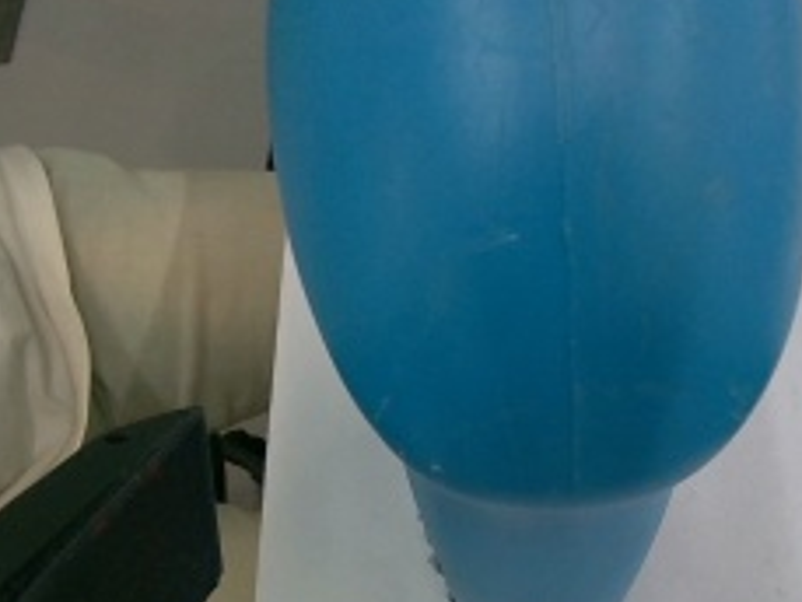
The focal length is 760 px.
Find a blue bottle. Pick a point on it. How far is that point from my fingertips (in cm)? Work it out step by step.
Where the fingertips would meet: at (545, 438), depth ≈ 11.2 cm
Blue bottle: at (541, 253), depth ≈ 6.0 cm
Forward = object depth - fingertip depth = 6.0 - 11.2 = -5.2 cm
Right of the fingertips ≈ -0.4 cm
Down from the fingertips ≈ -1.8 cm
Distance = √(forward² + right² + down²) = √((-5.2)² + (-0.4)² + (-1.8)²) = 5.5 cm
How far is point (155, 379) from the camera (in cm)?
39.8
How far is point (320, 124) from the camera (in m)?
0.065
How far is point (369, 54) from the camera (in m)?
0.060
